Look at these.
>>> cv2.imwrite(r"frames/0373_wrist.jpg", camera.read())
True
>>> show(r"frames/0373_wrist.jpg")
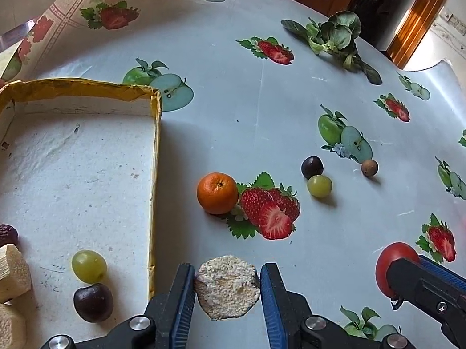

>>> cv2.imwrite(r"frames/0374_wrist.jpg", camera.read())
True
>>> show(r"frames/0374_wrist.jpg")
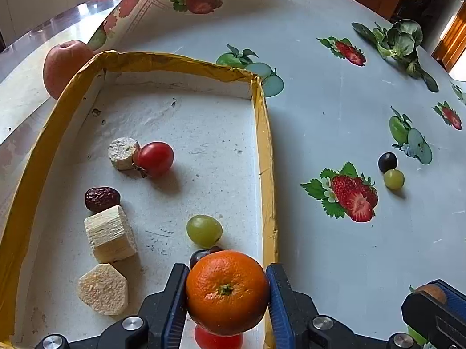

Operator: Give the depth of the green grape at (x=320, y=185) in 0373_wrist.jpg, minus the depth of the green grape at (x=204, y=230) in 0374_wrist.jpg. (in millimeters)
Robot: 70
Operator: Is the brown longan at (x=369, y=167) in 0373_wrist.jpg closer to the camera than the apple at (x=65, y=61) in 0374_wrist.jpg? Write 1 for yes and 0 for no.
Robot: 0
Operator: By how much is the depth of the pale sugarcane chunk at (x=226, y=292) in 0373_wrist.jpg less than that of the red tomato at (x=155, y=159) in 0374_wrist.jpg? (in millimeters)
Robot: 98
